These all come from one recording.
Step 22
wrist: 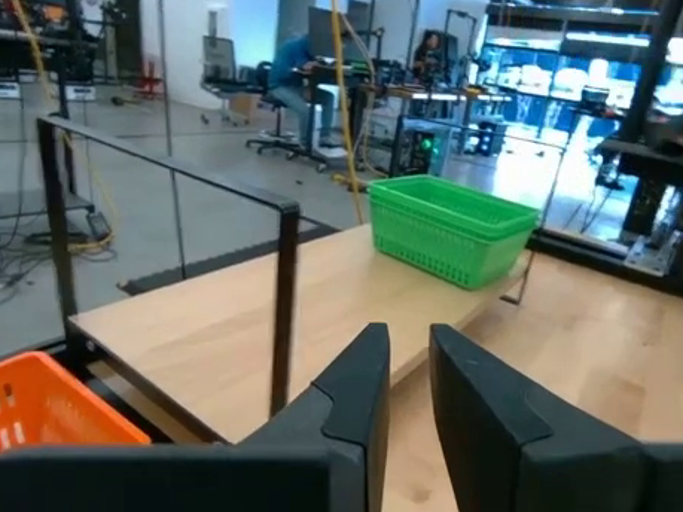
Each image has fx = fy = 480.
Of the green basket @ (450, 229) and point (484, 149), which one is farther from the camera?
Point (484, 149).

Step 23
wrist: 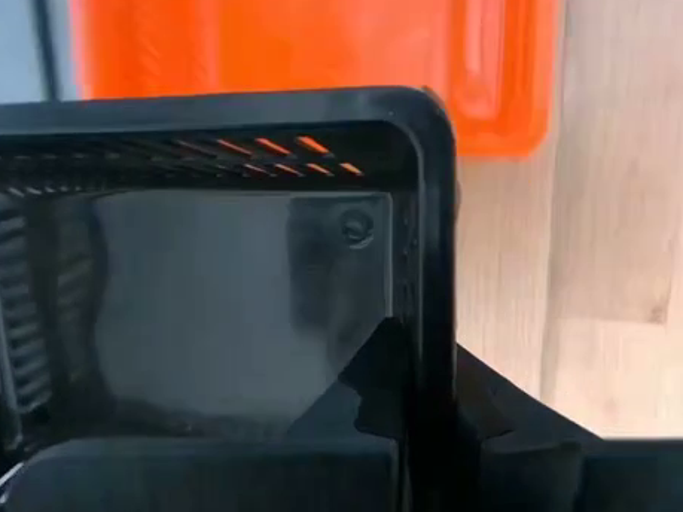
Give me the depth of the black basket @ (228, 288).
Roughly 0.17 meters.

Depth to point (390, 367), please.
Roughly 0.08 meters.

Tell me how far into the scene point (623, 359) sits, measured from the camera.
Roughly 0.23 meters.

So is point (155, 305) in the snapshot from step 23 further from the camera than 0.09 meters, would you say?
Yes.

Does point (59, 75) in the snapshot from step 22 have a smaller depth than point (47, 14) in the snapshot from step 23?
No.

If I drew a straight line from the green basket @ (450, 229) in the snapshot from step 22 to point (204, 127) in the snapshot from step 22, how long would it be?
Roughly 5.53 meters.

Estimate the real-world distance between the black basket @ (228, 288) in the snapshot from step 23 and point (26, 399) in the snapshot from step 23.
Roughly 0.10 meters.

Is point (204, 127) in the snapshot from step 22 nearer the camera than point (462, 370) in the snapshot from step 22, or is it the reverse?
Point (462, 370) in the snapshot from step 22.

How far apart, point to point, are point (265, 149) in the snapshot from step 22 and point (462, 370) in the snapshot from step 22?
Roughly 5.20 meters.

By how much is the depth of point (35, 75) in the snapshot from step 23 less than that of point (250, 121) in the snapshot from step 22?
4.98 meters.

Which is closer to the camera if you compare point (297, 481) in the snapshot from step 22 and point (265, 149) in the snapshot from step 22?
Point (297, 481) in the snapshot from step 22.

